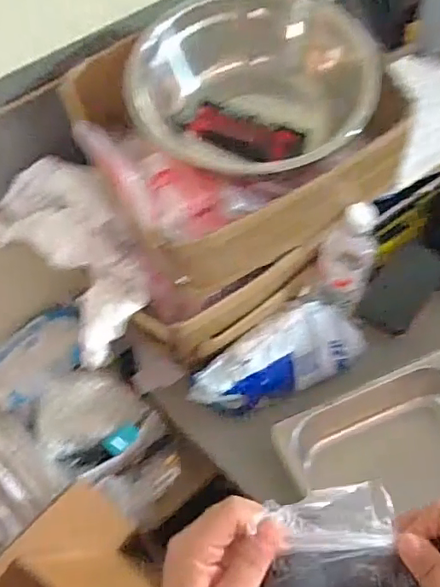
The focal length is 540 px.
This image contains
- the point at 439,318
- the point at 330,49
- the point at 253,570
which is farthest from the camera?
the point at 439,318

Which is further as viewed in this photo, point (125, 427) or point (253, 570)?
point (125, 427)

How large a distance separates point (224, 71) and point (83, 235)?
0.246m

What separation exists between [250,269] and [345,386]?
0.239 metres

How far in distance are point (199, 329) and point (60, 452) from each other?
26.1cm

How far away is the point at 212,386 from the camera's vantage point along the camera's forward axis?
2.107 ft

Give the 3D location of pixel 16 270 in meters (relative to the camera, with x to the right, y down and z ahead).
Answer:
(-0.305, -0.030, 0.862)

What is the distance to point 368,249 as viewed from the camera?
0.706m

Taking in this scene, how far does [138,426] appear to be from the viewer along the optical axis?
72.8 centimetres

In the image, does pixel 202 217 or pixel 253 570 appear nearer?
pixel 253 570

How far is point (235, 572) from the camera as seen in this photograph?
0.978 feet

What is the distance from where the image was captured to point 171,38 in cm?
63.8

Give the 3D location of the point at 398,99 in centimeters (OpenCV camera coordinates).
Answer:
(19.3, -20.4, 59.6)

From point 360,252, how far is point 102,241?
32.2 centimetres

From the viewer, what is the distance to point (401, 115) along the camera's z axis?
1.974 feet

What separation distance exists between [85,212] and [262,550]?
0.449 metres

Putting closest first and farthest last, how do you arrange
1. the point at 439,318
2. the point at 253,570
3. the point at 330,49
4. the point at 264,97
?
1. the point at 253,570
2. the point at 330,49
3. the point at 264,97
4. the point at 439,318

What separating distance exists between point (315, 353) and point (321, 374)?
0.114 ft

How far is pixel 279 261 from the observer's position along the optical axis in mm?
672

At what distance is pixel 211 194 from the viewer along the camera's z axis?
1.946 ft

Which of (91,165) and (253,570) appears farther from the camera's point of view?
(91,165)

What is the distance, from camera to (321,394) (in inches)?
29.95

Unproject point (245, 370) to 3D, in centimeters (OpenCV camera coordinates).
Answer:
(3.2, 9.7, 66.2)
